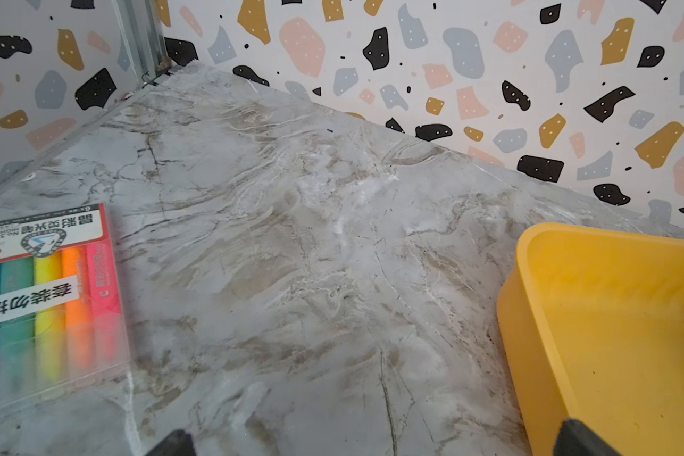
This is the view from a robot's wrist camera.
Horizontally, the rainbow highlighter packet is offset from the gripper to the left.
The fingertips would draw level with the rainbow highlighter packet after a forward move of 12.0 centimeters.
